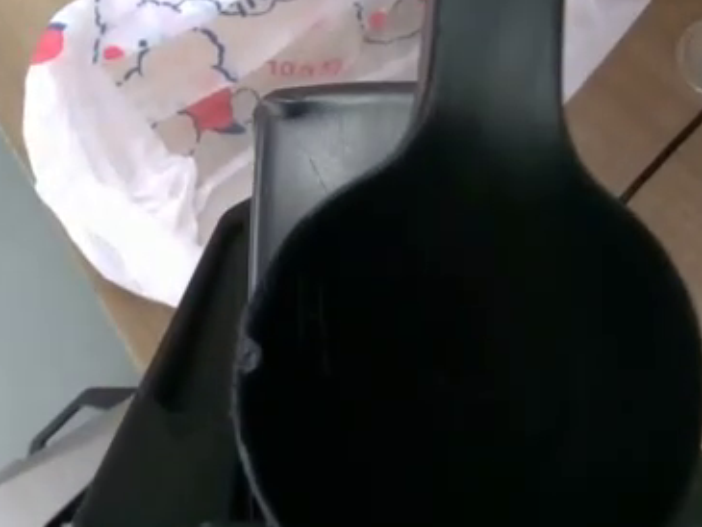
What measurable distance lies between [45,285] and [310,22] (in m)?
1.032

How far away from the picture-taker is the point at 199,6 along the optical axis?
1.122ft

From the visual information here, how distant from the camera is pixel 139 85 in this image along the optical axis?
0.368 m

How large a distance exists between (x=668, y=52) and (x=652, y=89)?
0.026 meters

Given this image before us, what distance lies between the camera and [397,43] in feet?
1.330

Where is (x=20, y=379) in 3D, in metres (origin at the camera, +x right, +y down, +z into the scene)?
(-0.636, 0.223, 1.160)

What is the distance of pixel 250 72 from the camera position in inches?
15.85

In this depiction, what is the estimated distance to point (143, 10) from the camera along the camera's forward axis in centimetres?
33.0

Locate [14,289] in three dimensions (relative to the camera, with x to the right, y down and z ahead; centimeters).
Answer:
(-68.5, 5.3, 122.3)

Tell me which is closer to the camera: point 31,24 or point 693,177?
point 693,177

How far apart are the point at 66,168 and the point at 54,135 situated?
1.9 cm

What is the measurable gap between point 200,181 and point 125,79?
7.6 centimetres

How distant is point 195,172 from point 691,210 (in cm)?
28.5

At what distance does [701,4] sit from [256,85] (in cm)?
27.4

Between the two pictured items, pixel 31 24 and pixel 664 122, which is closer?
pixel 664 122

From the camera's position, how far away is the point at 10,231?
1.270 metres

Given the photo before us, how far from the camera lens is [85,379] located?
1139mm

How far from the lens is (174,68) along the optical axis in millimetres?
370

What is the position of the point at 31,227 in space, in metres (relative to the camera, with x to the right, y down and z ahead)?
(-0.670, -0.075, 1.263)

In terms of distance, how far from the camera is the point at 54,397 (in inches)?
44.88
